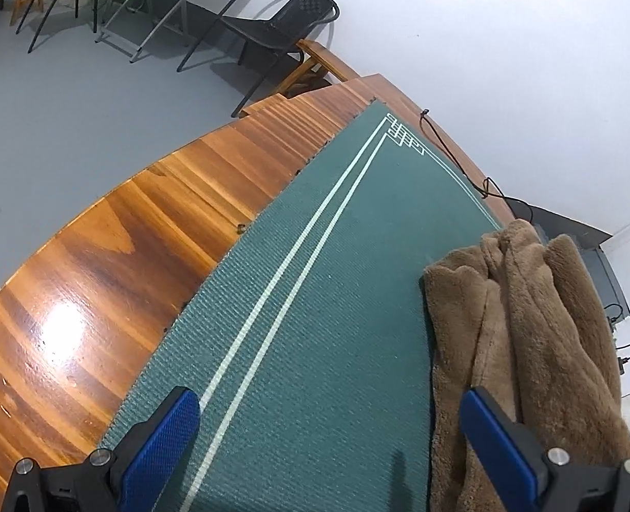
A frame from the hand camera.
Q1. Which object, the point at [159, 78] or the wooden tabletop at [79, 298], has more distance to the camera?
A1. It would be the point at [159, 78].

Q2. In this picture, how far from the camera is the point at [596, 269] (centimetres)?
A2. Around 142.1 cm.

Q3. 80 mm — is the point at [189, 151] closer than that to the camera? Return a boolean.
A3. False

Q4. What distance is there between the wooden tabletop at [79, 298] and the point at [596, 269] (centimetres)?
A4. Roughly 230.7 cm in a straight line.

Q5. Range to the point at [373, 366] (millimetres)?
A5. Estimated at 167 mm.

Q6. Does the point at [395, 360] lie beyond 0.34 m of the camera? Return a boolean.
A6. False

